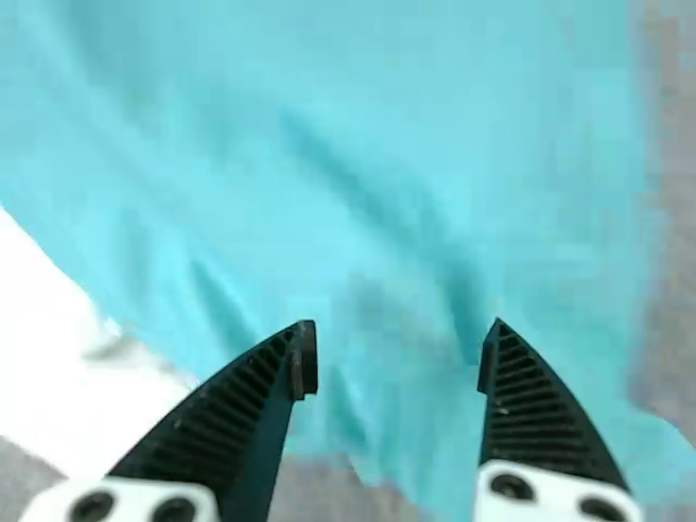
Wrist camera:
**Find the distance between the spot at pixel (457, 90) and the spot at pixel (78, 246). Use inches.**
5.6 in

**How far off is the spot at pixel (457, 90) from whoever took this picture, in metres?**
0.171 m

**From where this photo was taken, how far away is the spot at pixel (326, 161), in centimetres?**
17.4 cm

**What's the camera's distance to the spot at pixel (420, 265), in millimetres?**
184 mm

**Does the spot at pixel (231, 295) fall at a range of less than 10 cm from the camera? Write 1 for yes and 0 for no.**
0

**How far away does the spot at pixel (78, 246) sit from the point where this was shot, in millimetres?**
175 mm

